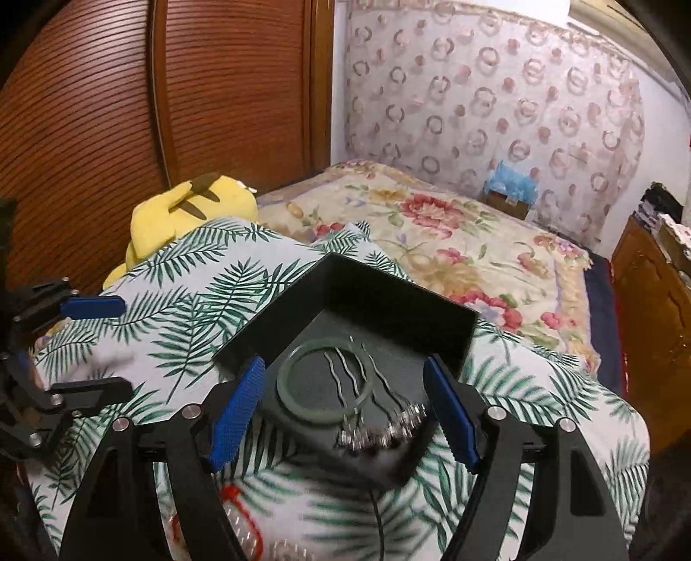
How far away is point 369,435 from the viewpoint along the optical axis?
0.156m

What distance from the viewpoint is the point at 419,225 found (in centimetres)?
92.3

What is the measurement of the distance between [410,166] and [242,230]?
187.0 cm

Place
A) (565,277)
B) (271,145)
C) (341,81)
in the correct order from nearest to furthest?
(565,277), (271,145), (341,81)

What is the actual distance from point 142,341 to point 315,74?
128.7cm

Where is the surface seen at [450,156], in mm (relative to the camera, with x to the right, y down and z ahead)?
(769, -975, 1643)

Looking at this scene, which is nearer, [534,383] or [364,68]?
[534,383]

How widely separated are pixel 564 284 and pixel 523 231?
0.329 metres

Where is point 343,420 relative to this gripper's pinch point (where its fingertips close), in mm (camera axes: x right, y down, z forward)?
(-1, 50, 35)

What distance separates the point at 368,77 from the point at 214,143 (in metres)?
1.505

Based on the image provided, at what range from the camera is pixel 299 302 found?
200mm

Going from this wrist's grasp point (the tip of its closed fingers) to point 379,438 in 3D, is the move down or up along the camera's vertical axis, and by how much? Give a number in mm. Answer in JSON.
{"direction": "down", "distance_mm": 57}

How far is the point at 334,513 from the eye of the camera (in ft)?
0.400

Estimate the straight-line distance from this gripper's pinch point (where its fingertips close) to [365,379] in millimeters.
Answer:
68

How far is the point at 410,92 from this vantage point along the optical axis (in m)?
1.480

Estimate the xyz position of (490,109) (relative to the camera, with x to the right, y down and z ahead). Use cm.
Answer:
(98.1, -121.8, 127.2)

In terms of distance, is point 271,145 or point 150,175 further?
point 271,145

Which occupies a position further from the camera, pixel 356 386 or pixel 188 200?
pixel 188 200

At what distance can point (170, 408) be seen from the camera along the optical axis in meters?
0.164

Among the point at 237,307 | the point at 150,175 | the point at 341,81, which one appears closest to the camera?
the point at 237,307

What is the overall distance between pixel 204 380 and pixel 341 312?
0.436 feet

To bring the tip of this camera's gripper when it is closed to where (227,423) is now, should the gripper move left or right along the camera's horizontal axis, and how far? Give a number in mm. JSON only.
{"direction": "left", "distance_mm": 38}

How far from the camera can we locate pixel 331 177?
1.150m

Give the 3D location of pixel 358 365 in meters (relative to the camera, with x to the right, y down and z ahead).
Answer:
(0.011, 0.057, 0.201)

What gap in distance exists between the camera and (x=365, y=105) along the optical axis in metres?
1.714

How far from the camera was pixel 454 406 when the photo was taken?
79 millimetres
